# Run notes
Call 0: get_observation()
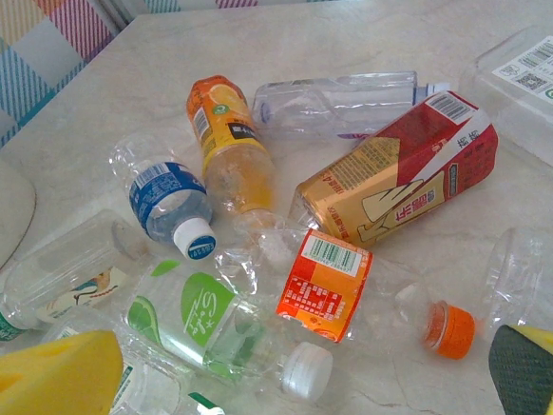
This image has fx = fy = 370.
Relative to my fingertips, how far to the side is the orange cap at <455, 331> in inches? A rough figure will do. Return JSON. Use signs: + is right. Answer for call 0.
{"right_in": 3}
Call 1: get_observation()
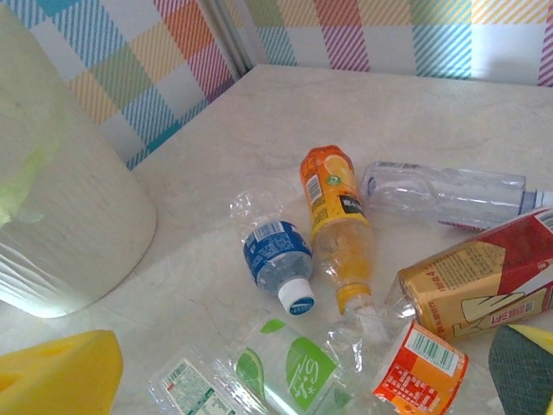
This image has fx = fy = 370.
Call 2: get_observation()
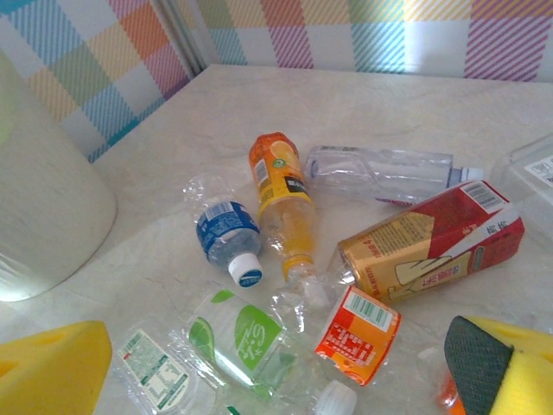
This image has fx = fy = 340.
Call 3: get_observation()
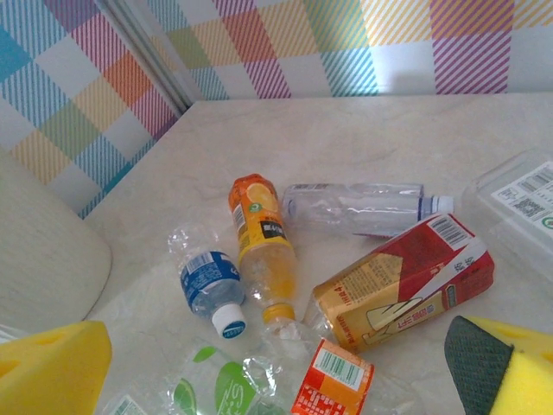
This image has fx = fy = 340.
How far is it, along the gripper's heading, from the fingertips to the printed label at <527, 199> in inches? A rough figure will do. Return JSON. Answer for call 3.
{"answer_in": 7}
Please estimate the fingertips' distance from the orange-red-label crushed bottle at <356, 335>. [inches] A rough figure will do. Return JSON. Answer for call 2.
{"answer_in": 6}
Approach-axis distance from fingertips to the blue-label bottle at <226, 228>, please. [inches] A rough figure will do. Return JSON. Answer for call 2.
{"answer_in": 9}
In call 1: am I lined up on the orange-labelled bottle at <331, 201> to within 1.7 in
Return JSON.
{"answer": false}
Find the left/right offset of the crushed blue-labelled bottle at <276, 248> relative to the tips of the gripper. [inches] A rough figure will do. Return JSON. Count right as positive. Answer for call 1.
{"right_in": -1}
